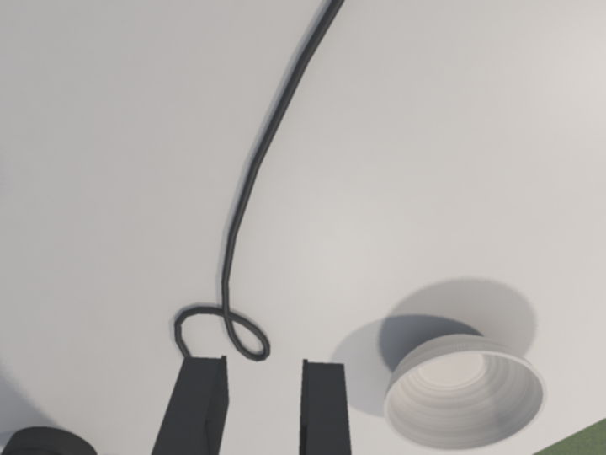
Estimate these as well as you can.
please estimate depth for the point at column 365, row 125 About 25.9 cm.
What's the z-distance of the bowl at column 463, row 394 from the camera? About 37.4 cm.
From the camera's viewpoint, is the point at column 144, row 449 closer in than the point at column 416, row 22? No.
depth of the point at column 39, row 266 About 32.3 cm.
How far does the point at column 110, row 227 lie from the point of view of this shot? About 30.3 cm.
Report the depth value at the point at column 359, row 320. About 34.3 cm.
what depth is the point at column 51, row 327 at About 35.6 cm.
